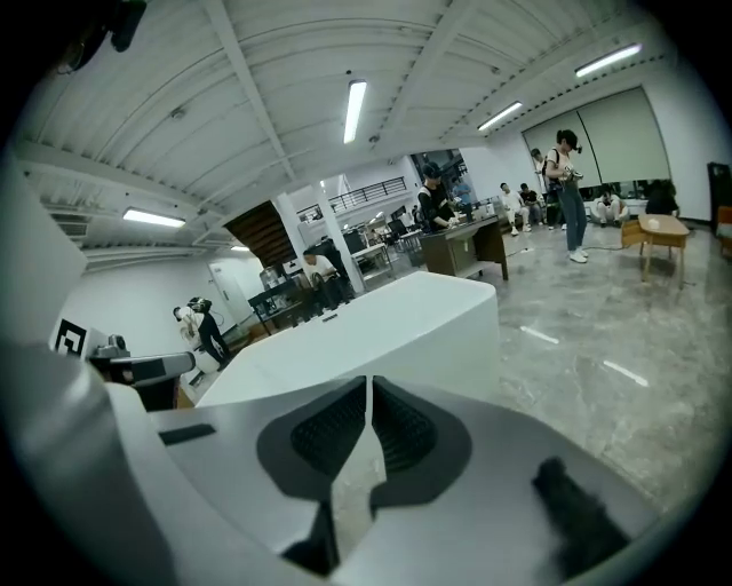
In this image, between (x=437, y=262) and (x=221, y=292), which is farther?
(x=221, y=292)

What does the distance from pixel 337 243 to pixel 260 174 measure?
2114 millimetres

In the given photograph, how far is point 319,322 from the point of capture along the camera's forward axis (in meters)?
1.106

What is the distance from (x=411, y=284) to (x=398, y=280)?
0.187 meters

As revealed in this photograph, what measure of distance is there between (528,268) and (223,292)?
7.012 meters

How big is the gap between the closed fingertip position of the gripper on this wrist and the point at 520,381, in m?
1.122

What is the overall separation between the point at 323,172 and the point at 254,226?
7.701 feet

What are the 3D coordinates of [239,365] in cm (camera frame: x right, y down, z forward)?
(-85.3, 47.8, 94.0)

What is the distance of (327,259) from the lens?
3.074 meters

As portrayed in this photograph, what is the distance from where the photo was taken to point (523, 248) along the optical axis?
91.72 inches

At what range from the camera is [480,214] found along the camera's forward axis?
1502 millimetres

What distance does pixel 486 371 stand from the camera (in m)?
0.681

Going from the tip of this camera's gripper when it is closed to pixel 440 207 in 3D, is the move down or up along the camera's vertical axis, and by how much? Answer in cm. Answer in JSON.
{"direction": "up", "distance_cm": 104.1}

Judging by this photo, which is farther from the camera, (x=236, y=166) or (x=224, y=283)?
(x=224, y=283)

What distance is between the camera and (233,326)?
441.6 cm

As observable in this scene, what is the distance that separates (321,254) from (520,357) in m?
3.211

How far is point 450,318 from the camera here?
0.564 m

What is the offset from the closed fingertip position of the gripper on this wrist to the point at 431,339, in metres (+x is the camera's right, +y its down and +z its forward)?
(0.221, 0.102, 0.449)

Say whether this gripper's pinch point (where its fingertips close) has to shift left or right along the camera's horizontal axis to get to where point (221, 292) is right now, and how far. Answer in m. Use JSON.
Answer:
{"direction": "left", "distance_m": 4.428}

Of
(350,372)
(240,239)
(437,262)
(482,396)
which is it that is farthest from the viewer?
(240,239)

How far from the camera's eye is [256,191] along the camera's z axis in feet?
9.883

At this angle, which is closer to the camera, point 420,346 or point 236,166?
point 420,346

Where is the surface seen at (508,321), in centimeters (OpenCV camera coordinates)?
(112.5, 22.2, 116.3)

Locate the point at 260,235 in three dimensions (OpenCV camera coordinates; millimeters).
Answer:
(-3016, -1624, 4225)

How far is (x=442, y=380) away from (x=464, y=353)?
142mm

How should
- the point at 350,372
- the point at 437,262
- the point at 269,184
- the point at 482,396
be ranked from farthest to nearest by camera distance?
the point at 269,184 → the point at 437,262 → the point at 482,396 → the point at 350,372

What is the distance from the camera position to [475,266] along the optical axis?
6.236ft
